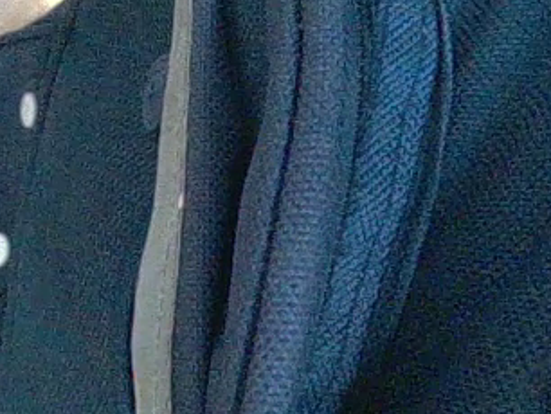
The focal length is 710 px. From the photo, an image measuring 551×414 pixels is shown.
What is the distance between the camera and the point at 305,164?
0.073 meters

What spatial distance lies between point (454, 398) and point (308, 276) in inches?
1.02

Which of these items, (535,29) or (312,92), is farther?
(535,29)

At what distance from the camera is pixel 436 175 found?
9.2cm

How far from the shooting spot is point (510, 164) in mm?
92

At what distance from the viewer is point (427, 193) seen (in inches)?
3.58

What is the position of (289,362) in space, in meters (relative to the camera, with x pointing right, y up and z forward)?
(0.001, -0.015, 0.069)

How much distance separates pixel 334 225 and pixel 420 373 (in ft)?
0.081

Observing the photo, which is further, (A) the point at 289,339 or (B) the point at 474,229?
(B) the point at 474,229

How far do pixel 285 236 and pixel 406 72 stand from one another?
0.089ft

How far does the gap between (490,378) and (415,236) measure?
20mm

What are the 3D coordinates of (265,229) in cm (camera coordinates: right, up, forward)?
(-0.1, -0.2, 7.4)

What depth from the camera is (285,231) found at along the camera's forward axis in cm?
7.2

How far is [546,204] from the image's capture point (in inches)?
3.44

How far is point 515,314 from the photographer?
0.273 feet

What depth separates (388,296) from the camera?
0.089 meters
